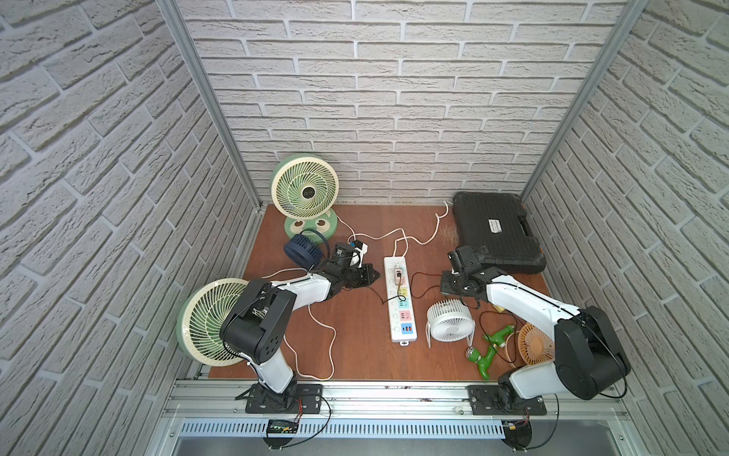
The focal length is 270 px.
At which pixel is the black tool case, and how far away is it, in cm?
(496, 220), 107.9 cm
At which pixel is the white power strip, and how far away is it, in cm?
(403, 327), 85.7 cm
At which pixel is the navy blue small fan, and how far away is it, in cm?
(302, 250), 92.4 cm
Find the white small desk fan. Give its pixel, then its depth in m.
(449, 320), 0.771 m
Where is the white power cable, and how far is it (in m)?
(313, 377), 0.780 m
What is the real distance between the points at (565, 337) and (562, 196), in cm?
73.2
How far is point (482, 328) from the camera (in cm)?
87.6
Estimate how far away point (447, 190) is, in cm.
121.3
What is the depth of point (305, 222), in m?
1.114
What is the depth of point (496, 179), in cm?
116.7
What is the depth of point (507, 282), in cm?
60.6
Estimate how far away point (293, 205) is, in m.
0.943
